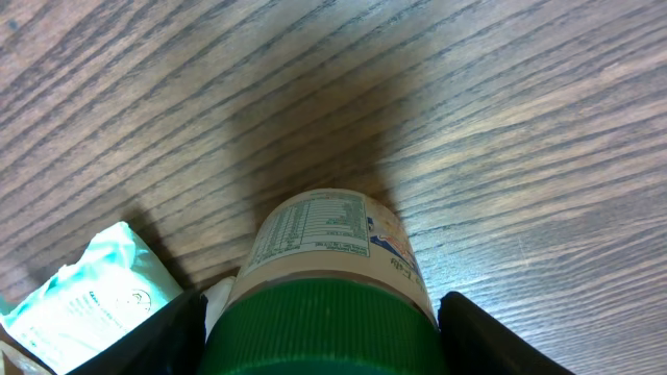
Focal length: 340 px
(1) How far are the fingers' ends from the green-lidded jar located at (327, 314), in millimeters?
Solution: Looks like 24 mm.
